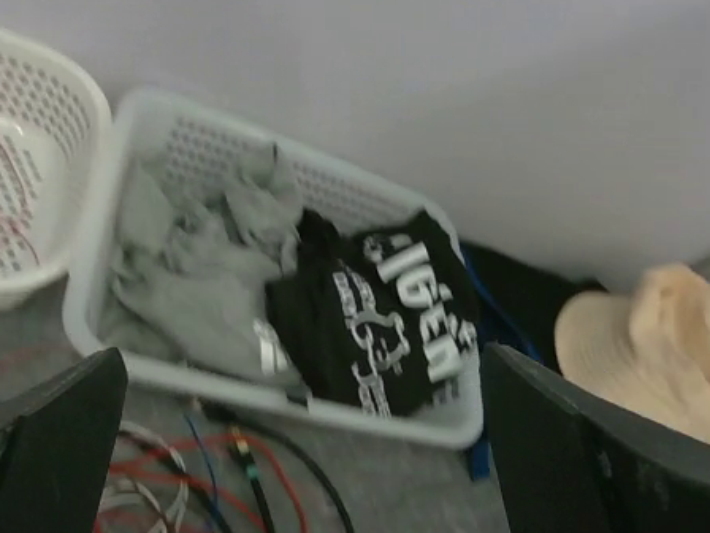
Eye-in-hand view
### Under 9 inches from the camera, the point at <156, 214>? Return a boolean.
False

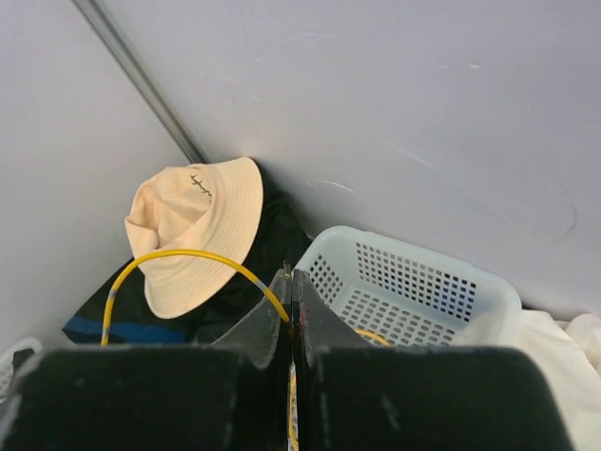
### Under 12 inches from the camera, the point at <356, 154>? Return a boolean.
False

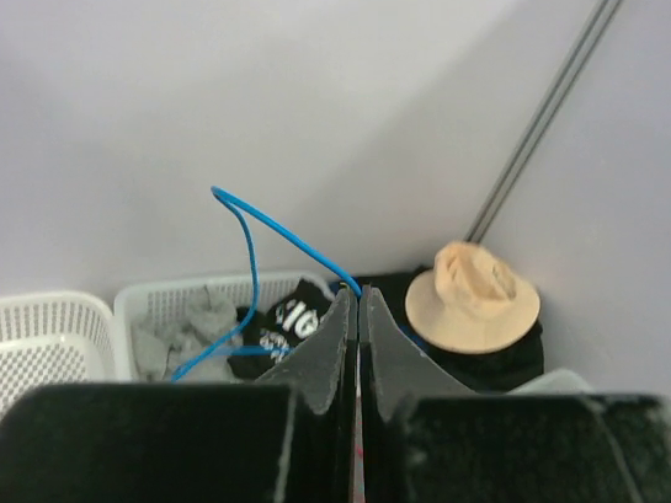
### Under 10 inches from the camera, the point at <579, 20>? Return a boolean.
False

